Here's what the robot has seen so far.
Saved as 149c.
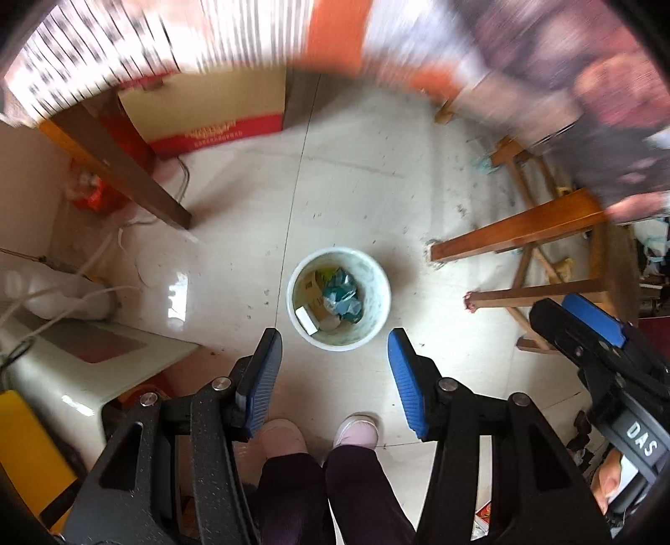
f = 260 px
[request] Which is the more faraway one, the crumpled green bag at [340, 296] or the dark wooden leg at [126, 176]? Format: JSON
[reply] {"answer": "crumpled green bag"}
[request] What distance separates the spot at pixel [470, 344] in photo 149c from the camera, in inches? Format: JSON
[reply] {"answer_in": 26.1}
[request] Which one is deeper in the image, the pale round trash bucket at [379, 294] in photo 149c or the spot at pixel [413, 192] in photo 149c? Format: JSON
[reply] {"answer": "spot at pixel [413, 192] in photo 149c"}
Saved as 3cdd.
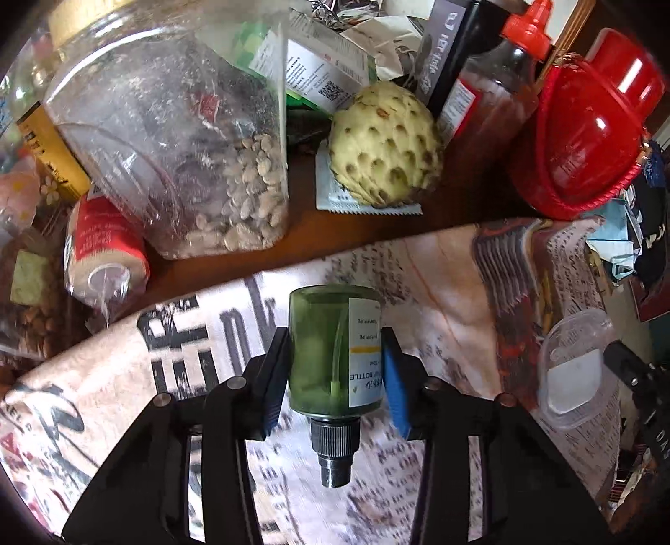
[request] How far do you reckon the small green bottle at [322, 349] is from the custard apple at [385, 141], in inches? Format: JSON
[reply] {"answer_in": 3.6}
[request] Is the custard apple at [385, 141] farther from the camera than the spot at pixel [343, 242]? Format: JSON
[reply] {"answer": false}
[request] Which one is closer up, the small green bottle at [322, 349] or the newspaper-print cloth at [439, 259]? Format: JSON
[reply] {"answer": "small green bottle"}
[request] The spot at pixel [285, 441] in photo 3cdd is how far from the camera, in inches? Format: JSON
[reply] {"answer_in": 4.0}
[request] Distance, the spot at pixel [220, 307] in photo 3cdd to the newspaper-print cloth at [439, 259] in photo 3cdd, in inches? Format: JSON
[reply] {"answer_in": 4.9}
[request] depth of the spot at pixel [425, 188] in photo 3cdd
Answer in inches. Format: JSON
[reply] {"answer_in": 4.6}
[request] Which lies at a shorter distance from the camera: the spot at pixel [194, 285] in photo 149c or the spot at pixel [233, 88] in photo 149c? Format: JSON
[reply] {"answer": "spot at pixel [233, 88] in photo 149c"}
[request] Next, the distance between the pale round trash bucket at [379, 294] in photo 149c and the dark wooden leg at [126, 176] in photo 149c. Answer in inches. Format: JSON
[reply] {"answer_in": 19.4}
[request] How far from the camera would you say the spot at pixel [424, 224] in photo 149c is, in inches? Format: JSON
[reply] {"answer_in": 26.7}
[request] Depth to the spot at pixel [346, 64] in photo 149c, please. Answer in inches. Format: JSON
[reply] {"answer_in": 3.8}
